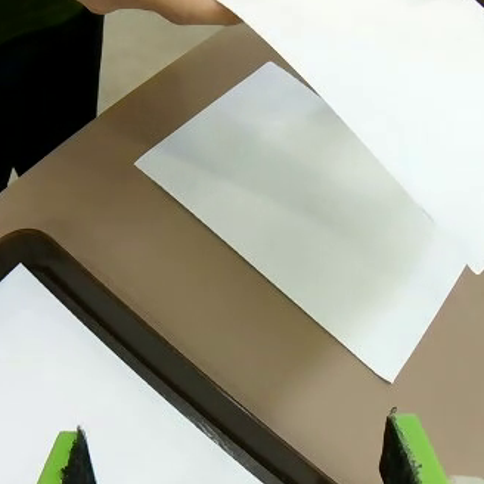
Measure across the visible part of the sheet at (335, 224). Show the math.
True size ≈ 29.4 cm
Edges: (205, 111), (436, 312)
Size in the image = sqrt((436 - 205)^2 + (312 - 111)^2) = 306 px
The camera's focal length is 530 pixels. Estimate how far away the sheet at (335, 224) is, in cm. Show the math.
Depth = focal length * true size / size in the image = 530 * 29.4 / 306 = 50.9 cm
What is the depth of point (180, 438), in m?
0.374
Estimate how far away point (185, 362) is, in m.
0.393
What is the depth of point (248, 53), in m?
0.556
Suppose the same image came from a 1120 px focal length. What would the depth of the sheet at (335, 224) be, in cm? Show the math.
Depth = focal length * true size / size in the image = 1120 * 29.4 / 306 = 107.6 cm
